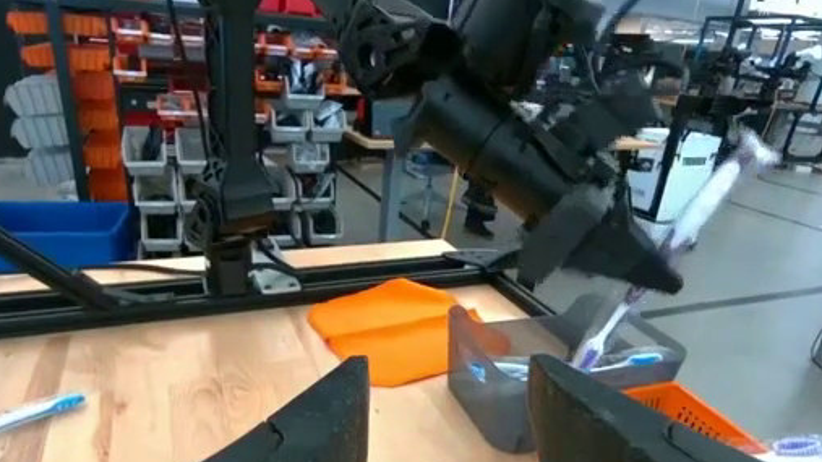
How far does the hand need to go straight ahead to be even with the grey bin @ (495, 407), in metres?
roughly 0.292 m

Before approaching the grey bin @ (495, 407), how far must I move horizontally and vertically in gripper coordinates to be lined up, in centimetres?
right: 7.4 cm / down: 20.2 cm

